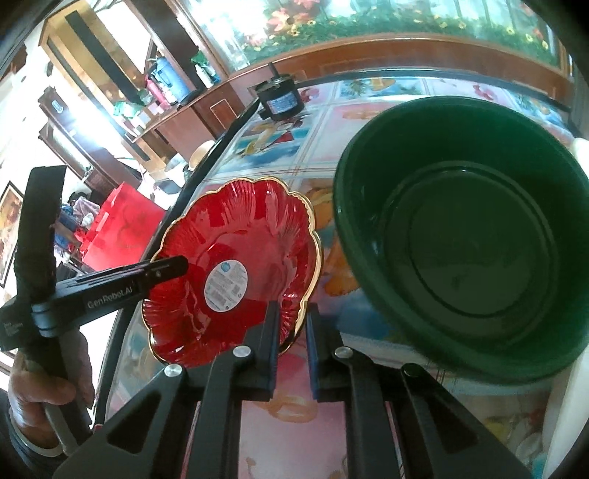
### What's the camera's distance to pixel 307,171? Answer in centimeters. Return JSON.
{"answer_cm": 21.7}

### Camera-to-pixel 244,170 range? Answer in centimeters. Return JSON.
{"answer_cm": 26.6}

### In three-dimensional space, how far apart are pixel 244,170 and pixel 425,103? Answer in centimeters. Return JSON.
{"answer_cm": 21.6}

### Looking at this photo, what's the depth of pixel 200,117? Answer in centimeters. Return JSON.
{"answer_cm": 103.3}

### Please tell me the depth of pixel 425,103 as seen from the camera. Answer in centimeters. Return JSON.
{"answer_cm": 11.7}

